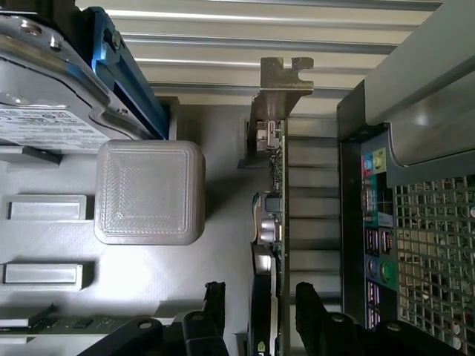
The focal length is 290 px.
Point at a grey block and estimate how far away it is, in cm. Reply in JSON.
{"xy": [148, 193], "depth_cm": 7.6}
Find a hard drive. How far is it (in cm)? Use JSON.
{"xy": [45, 110], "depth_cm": 11.9}
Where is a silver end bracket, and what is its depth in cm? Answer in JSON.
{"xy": [286, 77], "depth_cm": 10.3}
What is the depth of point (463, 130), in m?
0.118
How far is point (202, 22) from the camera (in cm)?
23.9
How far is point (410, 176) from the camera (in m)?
0.154
